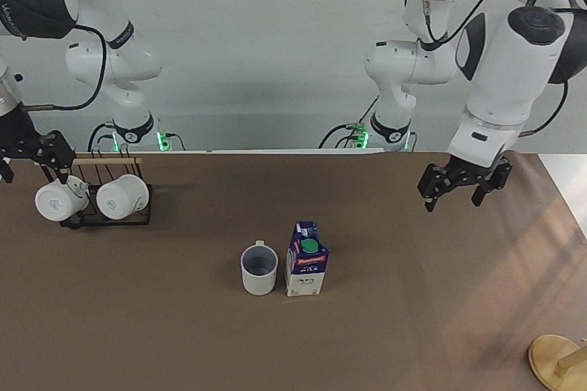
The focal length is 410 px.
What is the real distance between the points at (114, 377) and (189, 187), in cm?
54.0
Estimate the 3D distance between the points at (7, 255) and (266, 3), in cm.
119.0
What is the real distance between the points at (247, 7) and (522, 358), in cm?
139.5
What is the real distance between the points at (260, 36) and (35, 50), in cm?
87.5
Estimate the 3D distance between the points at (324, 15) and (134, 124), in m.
0.836
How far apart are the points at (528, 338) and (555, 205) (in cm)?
44.7
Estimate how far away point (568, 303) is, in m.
0.974
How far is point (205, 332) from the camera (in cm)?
91.8
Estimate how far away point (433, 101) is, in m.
1.863
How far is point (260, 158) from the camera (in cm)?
124.0
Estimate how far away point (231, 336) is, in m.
0.912
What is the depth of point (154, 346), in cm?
89.5
